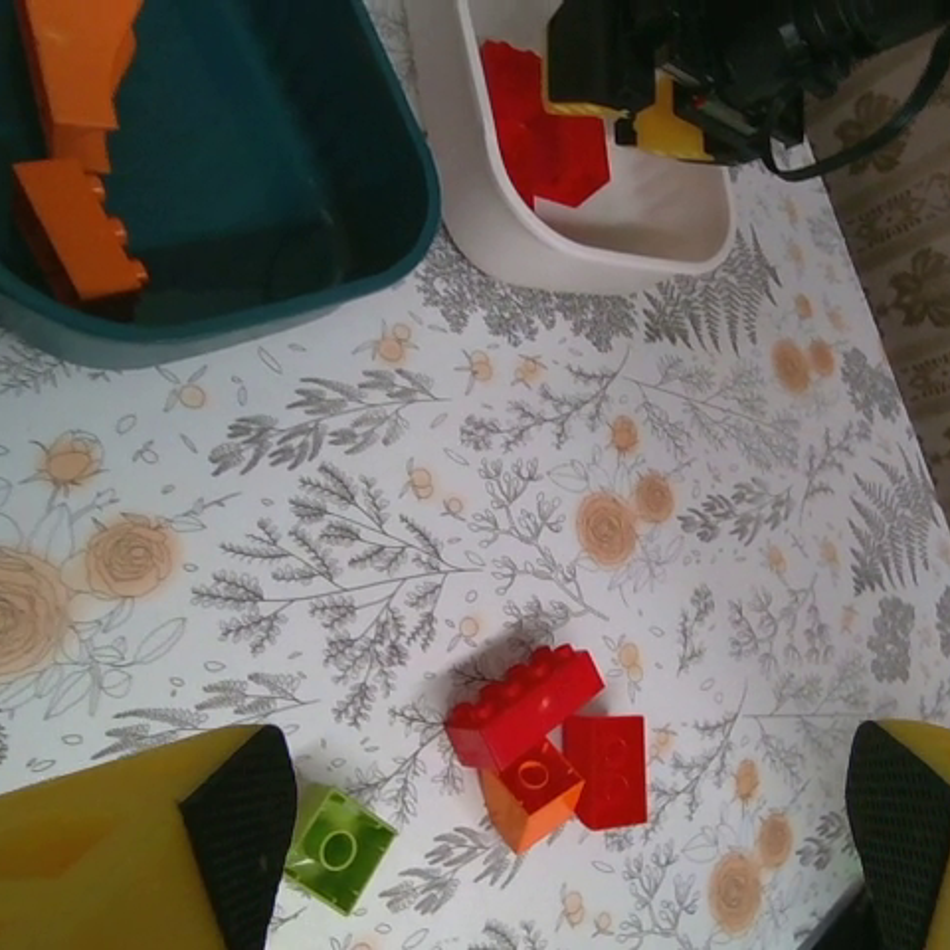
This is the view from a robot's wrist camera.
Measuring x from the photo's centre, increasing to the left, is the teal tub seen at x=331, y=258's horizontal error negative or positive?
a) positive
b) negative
a
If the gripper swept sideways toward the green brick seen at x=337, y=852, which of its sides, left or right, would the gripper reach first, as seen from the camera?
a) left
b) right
b
